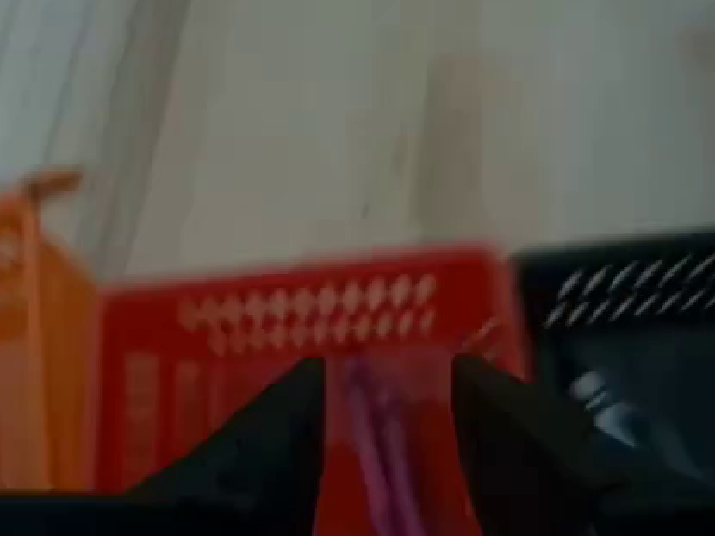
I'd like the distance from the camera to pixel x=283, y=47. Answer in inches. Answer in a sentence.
The distance from the camera to pixel x=283, y=47 is 9.3 in.
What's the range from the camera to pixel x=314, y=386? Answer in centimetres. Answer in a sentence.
Pixel x=314, y=386 sits 8.7 cm from the camera.
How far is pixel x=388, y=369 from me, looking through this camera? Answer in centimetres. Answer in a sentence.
The distance between the lens and pixel x=388, y=369 is 19.0 cm.
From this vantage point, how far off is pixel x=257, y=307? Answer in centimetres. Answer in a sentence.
Seen from the camera, pixel x=257, y=307 lies at a depth of 16.4 cm.
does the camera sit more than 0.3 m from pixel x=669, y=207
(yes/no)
no
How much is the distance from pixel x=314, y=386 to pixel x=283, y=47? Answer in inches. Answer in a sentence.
Measured in 3D, the distance from pixel x=314, y=386 to pixel x=283, y=47 is 7.4 in.
